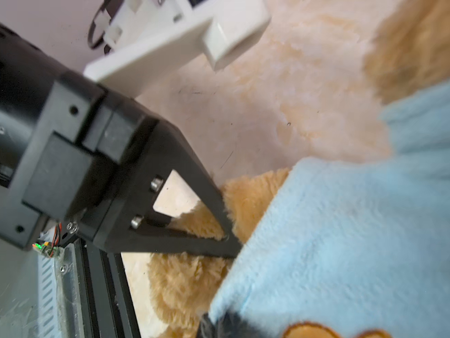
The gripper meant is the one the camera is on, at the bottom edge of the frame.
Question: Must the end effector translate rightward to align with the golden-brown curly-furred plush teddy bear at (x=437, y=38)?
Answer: Yes

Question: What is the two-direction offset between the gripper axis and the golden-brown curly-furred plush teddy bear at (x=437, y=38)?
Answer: 6.0 cm right and 9.4 cm up

